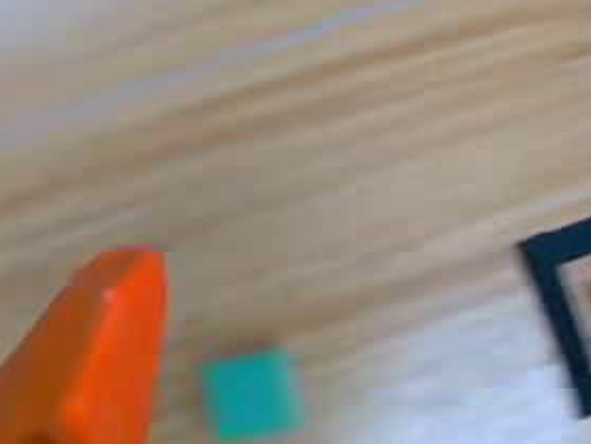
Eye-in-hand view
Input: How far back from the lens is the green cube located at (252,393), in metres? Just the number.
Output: 0.422
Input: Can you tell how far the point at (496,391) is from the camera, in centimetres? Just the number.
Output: 45.5
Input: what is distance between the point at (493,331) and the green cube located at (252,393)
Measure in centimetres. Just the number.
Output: 13.8
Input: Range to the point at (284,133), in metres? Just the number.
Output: 0.478
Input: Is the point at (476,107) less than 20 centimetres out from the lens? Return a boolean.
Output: False
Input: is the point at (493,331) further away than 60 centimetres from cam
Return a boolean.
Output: False
